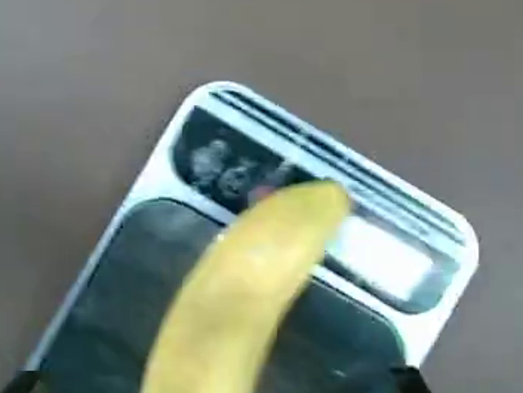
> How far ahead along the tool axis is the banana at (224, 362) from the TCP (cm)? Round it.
Close to 5 cm.
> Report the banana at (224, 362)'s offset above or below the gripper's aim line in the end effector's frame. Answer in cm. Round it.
It's 2 cm down in the gripper's frame.
